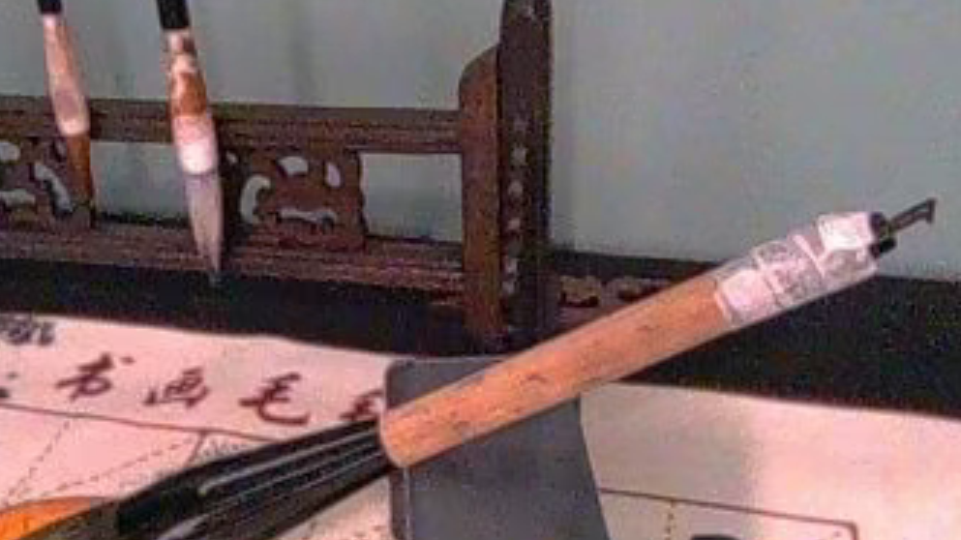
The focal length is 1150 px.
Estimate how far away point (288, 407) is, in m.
0.39
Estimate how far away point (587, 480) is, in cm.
26.1
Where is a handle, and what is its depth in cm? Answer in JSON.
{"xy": [825, 256], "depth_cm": 22.6}
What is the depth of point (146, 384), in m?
0.41
